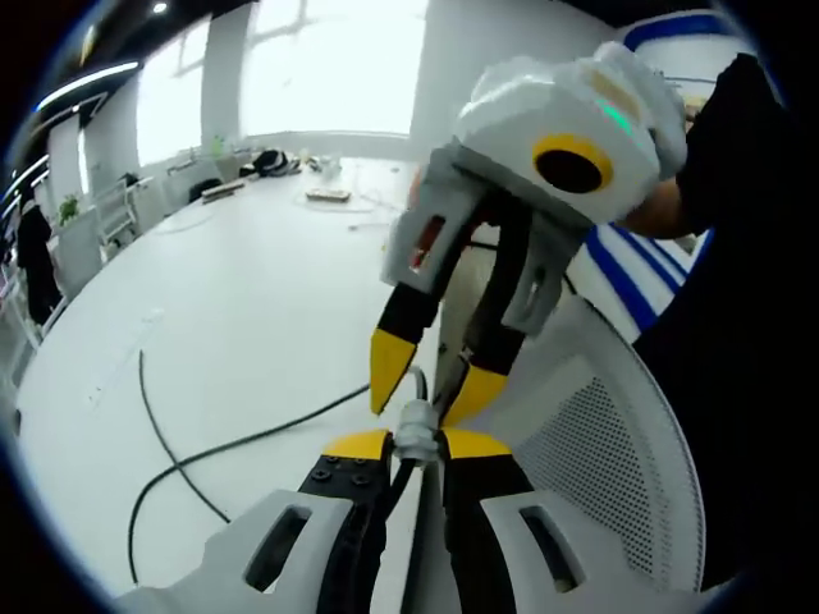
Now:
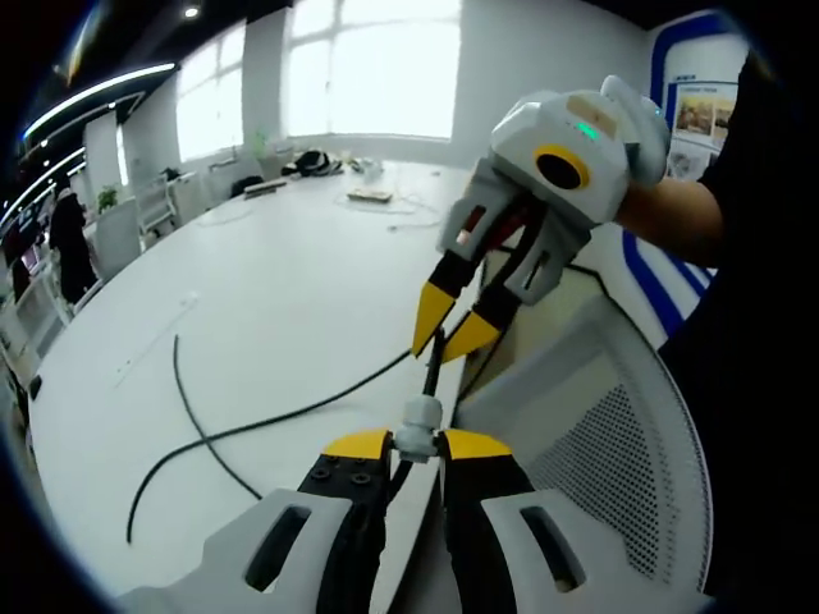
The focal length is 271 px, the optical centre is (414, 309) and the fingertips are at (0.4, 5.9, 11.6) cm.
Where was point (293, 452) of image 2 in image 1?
[264, 473]
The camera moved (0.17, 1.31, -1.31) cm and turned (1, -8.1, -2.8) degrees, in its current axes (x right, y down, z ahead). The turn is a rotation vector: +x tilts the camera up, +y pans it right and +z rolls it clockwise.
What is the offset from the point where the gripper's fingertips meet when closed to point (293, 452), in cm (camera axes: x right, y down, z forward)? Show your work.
Same point in image 1: (264, 473)
Lens distortion: too large to triangulate
Depth by eye ≈ 27.0 cm
Right of the camera ≈ -14.5 cm
Down from the camera ≈ 17.2 cm
From the fingertips = (right, down, depth) − fingertips = (-14.5, 17.2, 27.0) − (0.4, 5.9, 11.6) = (-14.9, 11.3, 15.4) cm
Between the fingers? no
